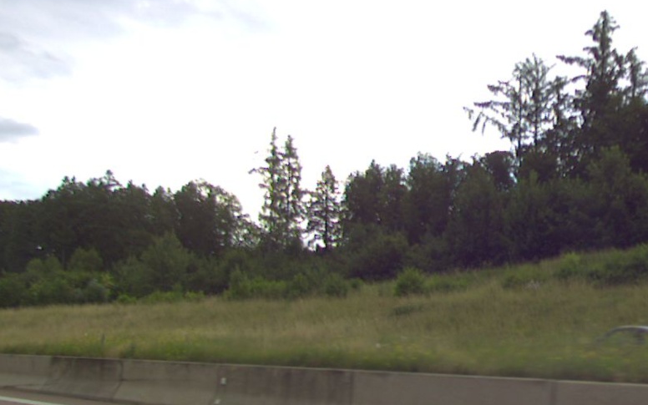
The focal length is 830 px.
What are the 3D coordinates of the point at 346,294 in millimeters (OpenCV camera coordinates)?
(1625, 6447, 60631)

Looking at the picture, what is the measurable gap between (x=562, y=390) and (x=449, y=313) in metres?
39.2

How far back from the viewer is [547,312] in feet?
137

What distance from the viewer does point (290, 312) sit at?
202ft

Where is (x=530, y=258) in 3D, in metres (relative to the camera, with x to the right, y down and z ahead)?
(17.80, 4.55, 70.29)

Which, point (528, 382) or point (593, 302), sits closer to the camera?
point (528, 382)

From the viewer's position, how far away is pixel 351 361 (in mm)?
12035

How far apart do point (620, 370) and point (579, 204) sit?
61155 mm

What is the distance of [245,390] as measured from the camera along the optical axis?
44.3 feet

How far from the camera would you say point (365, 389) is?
1124 cm

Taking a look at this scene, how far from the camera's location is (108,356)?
1813 cm

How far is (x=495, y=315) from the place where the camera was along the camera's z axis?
4467 cm

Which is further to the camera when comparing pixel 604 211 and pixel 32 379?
pixel 604 211

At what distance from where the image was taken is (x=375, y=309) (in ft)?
177

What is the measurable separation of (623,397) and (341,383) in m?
4.59

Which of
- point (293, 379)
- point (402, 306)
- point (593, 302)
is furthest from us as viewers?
point (402, 306)

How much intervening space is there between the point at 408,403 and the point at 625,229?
5776 centimetres

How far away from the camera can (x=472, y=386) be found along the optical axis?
970 cm

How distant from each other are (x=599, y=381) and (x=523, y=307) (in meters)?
36.1

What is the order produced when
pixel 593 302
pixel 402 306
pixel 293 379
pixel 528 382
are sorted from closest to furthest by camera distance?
pixel 528 382
pixel 293 379
pixel 593 302
pixel 402 306

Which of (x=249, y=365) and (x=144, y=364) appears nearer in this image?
(x=249, y=365)

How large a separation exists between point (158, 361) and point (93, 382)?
2.34 metres

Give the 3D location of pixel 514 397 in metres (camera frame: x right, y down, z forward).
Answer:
(2.16, 2.14, 9.12)
